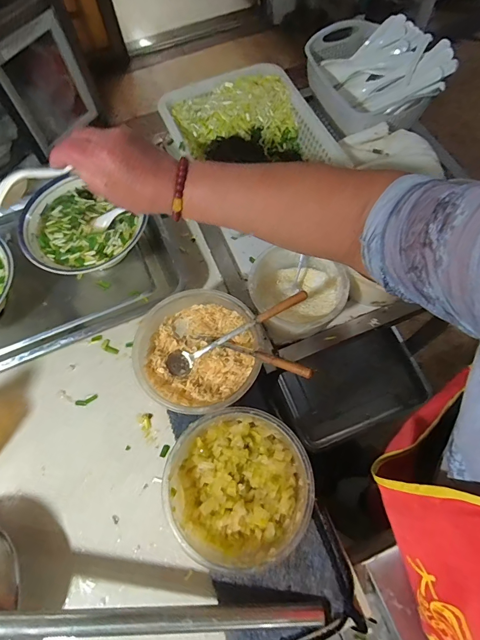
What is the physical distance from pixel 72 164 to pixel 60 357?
0.31 metres

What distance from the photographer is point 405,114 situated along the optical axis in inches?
25.47

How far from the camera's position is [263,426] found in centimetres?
44.4

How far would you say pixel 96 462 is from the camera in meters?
0.49

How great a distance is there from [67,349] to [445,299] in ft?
1.68

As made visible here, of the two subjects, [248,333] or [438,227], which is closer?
[438,227]

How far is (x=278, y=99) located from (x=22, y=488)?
2.477ft

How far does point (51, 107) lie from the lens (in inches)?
75.42

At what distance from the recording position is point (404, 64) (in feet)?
2.30

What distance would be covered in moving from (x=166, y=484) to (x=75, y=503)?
0.559ft

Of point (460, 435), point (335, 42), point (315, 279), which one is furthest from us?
point (335, 42)

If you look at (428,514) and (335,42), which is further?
(335,42)

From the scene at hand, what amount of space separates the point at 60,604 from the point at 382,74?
1.01m

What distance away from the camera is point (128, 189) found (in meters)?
0.36

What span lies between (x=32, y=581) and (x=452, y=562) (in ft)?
1.48

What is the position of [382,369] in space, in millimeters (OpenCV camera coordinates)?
(391, 135, 992)

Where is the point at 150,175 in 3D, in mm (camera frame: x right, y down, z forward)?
(-89, -143, 358)

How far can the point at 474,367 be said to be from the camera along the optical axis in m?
0.24

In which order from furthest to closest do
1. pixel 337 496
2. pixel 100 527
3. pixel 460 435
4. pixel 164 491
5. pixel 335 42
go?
pixel 337 496
pixel 335 42
pixel 100 527
pixel 164 491
pixel 460 435

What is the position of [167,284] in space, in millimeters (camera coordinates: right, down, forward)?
(-118, -57, 592)

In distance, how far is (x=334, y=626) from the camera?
408 mm

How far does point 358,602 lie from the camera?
42.4cm

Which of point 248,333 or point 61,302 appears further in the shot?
point 61,302
